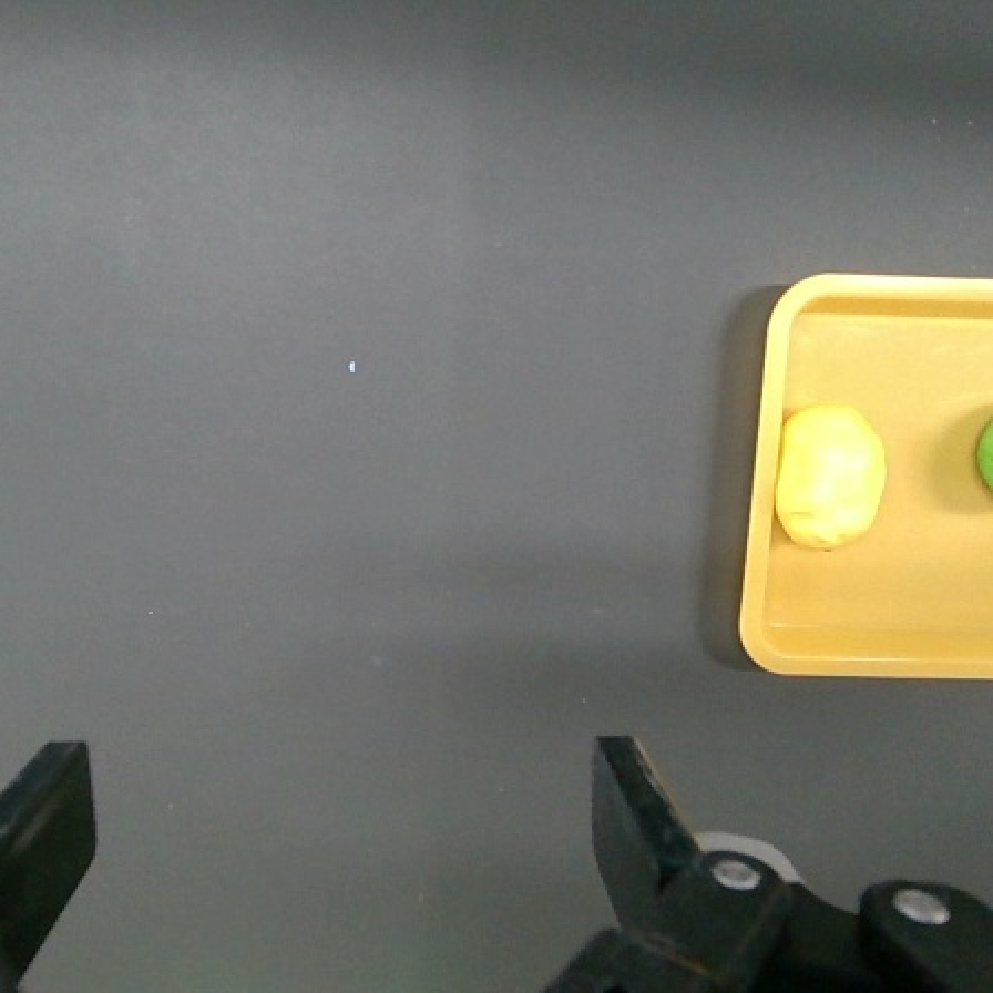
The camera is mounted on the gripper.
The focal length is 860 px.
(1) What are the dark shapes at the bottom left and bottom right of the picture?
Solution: They are the black fingers of a gripper.
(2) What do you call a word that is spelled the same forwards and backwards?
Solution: A word spelled the same forwards and backwards is called a palindrome.
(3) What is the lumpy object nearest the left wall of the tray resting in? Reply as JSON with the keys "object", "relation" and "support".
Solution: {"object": "lumpy yellow object", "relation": "in", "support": "yellow tray"}
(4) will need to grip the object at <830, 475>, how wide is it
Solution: 2.6 in
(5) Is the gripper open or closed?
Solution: The gripper is open, with a wide gap between its fingers.
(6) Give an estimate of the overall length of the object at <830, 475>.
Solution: 3.7 in
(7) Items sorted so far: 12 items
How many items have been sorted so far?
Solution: 12 items have been sorted so far.
